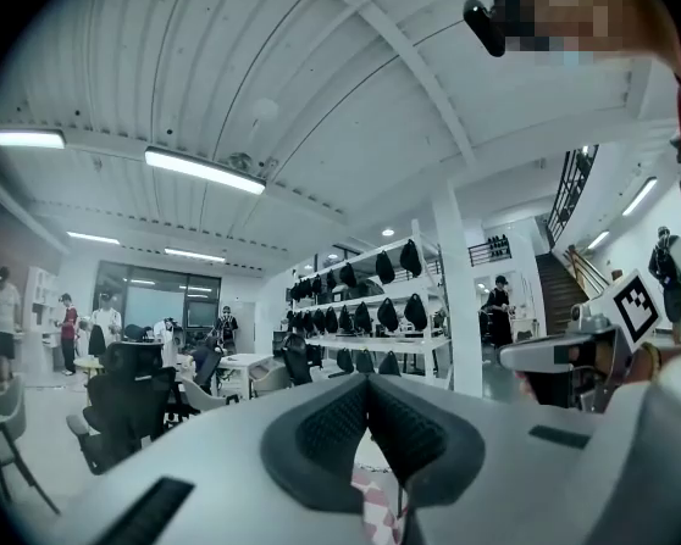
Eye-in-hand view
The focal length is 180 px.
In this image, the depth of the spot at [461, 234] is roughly 152.4cm.
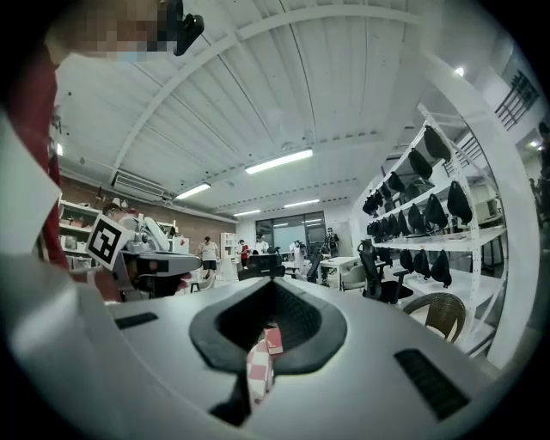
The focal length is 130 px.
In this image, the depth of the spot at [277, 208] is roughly 458.6cm.
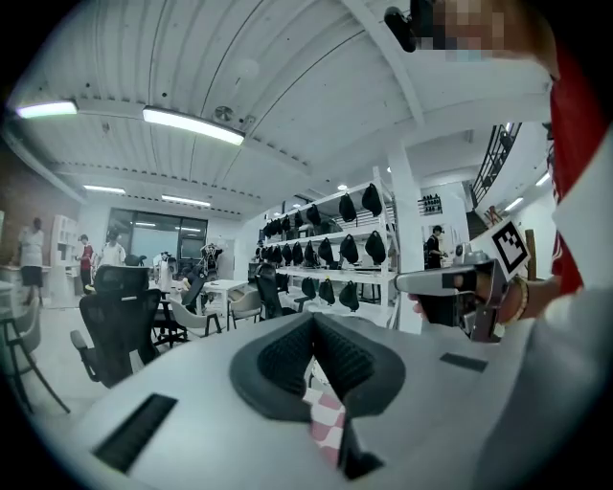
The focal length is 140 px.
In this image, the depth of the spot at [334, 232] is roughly 169.5cm.
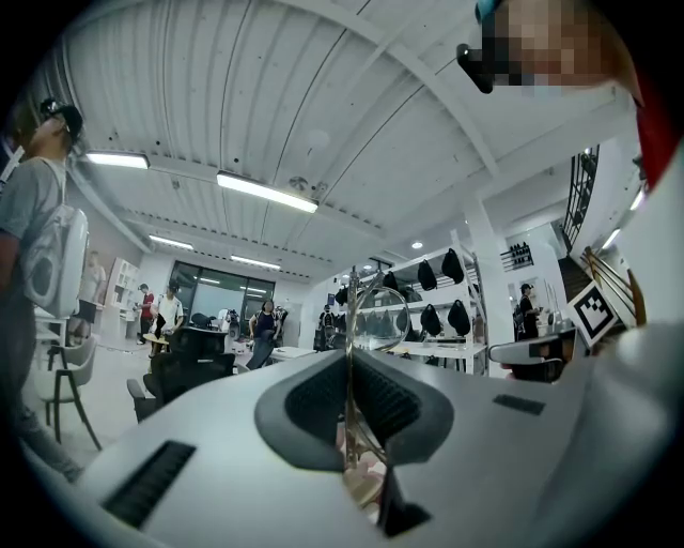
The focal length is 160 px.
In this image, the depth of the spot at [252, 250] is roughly 345.9cm.
